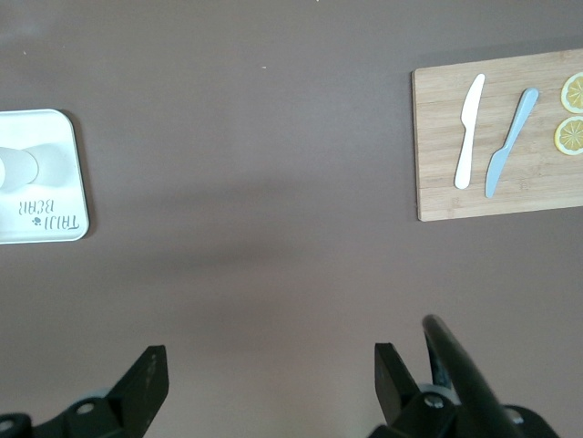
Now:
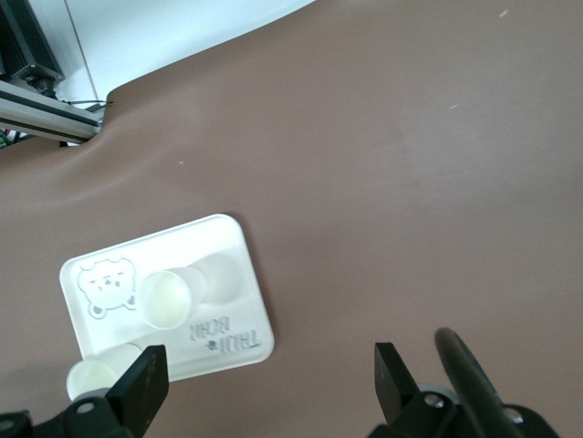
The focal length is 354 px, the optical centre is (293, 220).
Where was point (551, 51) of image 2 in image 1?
[345, 43]
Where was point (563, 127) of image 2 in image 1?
[340, 107]
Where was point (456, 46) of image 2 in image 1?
[277, 16]
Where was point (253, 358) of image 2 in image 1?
[70, 237]
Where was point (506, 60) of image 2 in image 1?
[312, 40]
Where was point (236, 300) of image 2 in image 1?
[62, 188]
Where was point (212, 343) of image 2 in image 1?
[37, 220]
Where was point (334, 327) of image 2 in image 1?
[140, 225]
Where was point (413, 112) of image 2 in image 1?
[232, 63]
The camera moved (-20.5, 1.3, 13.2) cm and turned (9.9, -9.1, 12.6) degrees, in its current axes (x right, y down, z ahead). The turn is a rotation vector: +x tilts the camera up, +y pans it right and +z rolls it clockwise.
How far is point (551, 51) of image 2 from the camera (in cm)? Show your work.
Match in image 1: (345, 43)
Lens distortion: small
With the camera's turn undone = (345, 43) rotated by (-9.9, 9.1, -12.6) degrees = (366, 98)
Shift in x = 366 - 551 = -185 px
Pixels from centre = 366 - 293 = 73 px
Depth = (focal length * move right - pixels from centre * move ahead) / shift = (354 * (-20.5) - 73 * 13.2) / (-185) = (-7257 - 963.6) / (-185) = -8220.6 / (-185) = 44.4 cm
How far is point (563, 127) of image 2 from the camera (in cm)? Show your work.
Match in image 1: (340, 107)
Lens distortion: small
With the camera's turn undone = (340, 107) rotated by (-9.9, 9.1, -12.6) degrees = (376, 155)
Shift in x = 376 - 563 = -187 px
Pixels from centre = 376 - 293 = 83 px
Depth = (focal length * move right - pixels from centre * move ahead) / shift = (354 * (-20.5) - 83 * 13.2) / (-187) = (-7257 - 1095.6) / (-187) = -8352.6 / (-187) = 44.7 cm
